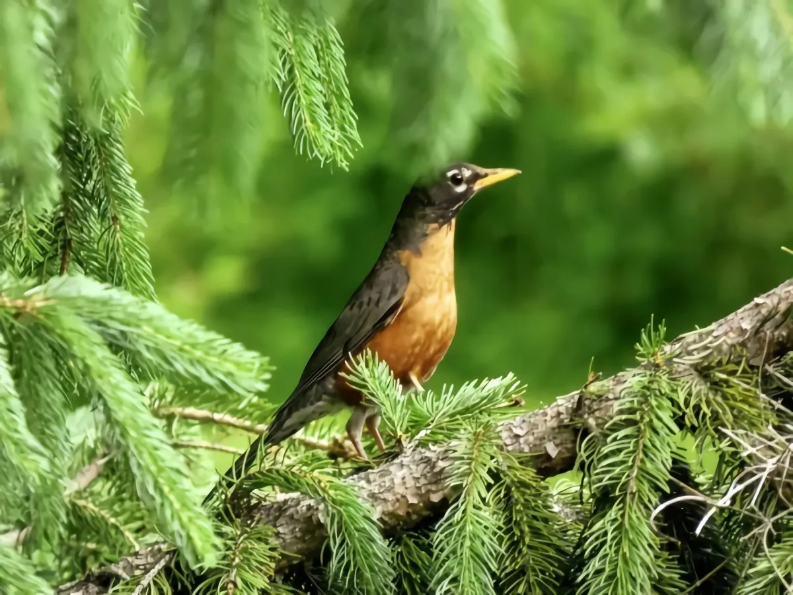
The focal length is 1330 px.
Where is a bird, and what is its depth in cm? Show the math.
Location: (388, 313)
Endpoints: (205, 500), (483, 167)
Apparent size = sqrt((483 - 205)^2 + (500 - 167)^2) = 434 px
Physical size ≈ 24.0 cm
Depth = focal length * physical size / apparent size = 1330 * 24.0 / 434 = 73.5 cm
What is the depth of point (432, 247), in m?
0.762
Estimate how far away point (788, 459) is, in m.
0.511
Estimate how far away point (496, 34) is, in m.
0.397
